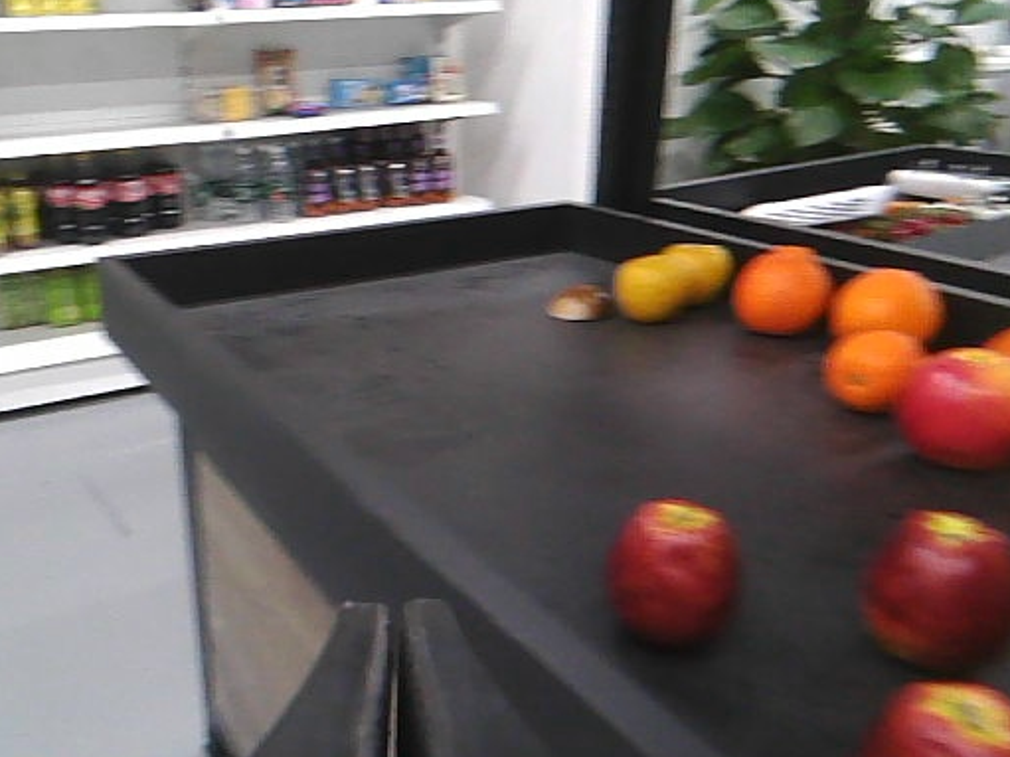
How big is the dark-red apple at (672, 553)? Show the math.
Actual size ~ 8.1 cm
Opposite edges: (672, 499), (672, 645)
Size in pixels = 645 - 499 = 146 px
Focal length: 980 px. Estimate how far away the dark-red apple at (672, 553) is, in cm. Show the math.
Distance from the camera = focal length * actual size / size in pixels = 980 * 8.1 / 146 = 54.4 cm
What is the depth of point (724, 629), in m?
0.578
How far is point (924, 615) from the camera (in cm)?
51.0
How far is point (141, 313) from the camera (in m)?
1.011
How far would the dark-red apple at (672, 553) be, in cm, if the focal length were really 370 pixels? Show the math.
Distance from the camera = focal length * actual size / size in pixels = 370 * 8.1 / 146 = 20.5 cm
